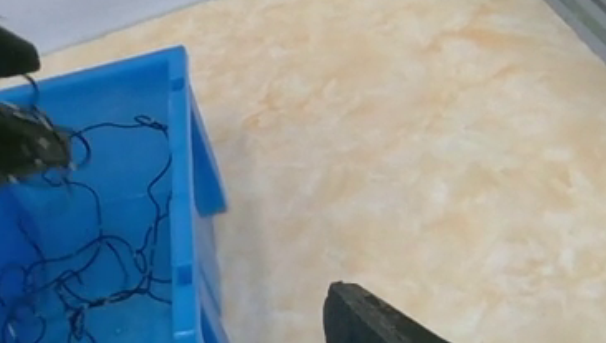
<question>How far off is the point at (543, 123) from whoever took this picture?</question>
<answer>Around 503 mm</answer>
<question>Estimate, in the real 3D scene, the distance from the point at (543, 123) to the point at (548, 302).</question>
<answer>Around 138 mm</answer>
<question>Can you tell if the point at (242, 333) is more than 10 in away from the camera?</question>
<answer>Yep</answer>
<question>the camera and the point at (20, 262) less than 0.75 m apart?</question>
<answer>Yep</answer>
